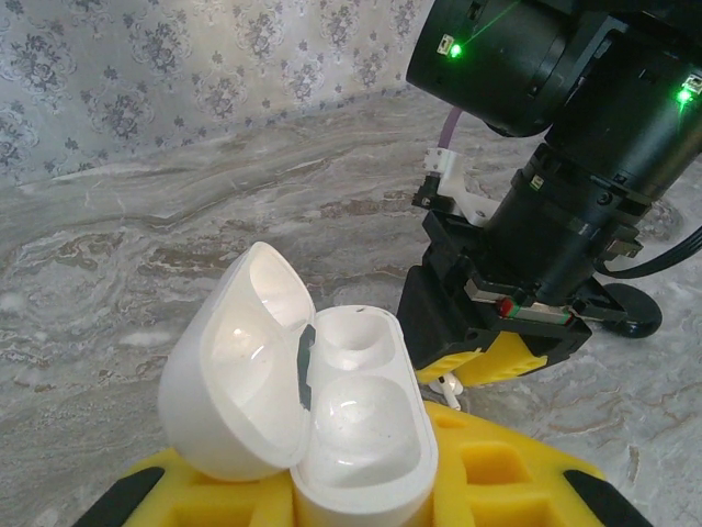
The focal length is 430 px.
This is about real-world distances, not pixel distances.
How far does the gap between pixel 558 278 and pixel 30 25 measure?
471 mm

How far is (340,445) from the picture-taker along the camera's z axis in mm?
65

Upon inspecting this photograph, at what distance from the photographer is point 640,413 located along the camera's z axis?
283mm

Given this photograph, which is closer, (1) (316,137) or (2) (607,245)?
(2) (607,245)

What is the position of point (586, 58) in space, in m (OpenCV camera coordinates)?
(0.087, -0.075, 0.156)

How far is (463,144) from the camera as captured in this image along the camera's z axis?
0.55m

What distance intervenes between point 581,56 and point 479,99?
1.49 inches

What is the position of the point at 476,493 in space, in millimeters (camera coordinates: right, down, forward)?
(18, 33, 61)

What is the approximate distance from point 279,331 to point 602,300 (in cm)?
19.0

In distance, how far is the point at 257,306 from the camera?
8.0 cm

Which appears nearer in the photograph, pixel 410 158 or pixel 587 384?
pixel 587 384

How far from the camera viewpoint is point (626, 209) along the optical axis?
0.17m

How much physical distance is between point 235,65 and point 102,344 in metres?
0.36

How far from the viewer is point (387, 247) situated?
38.8cm

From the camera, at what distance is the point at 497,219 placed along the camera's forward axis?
204mm

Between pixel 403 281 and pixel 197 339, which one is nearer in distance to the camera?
pixel 197 339

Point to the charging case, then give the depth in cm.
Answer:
[363,438], 6.6 cm

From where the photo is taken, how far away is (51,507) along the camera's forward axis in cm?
21.9
